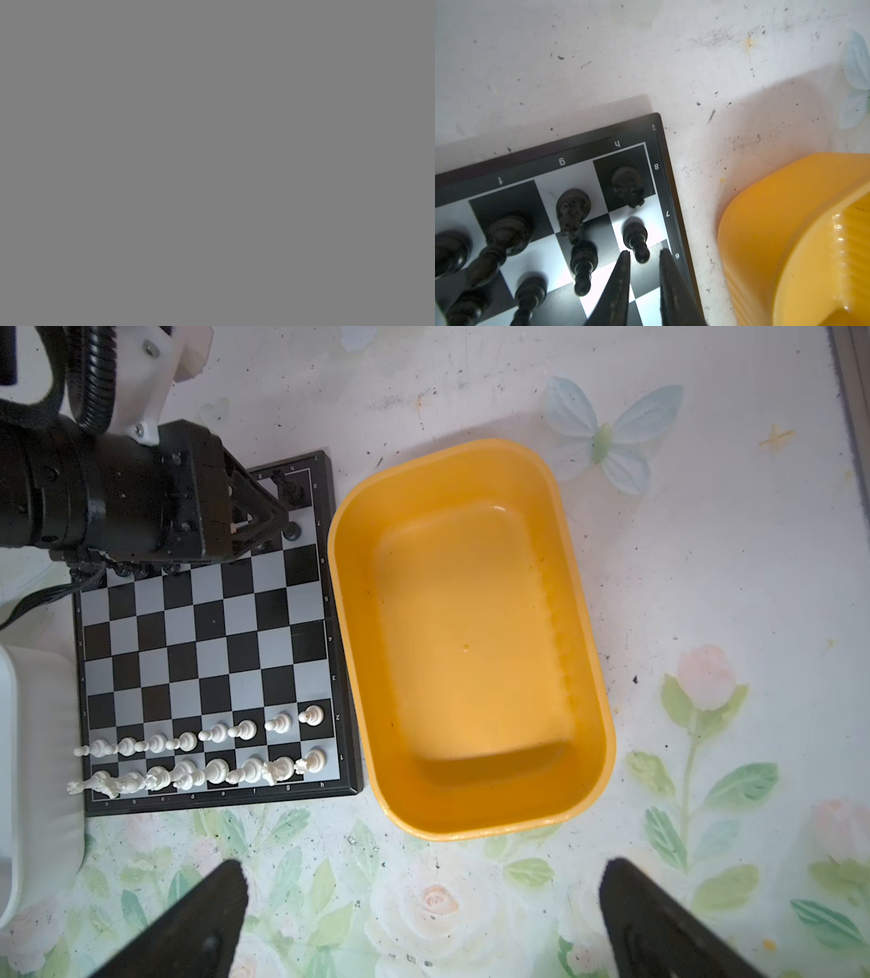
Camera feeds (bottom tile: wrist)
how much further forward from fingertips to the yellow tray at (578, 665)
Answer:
0.165 m.
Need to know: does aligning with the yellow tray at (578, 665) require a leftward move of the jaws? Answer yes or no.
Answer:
No.
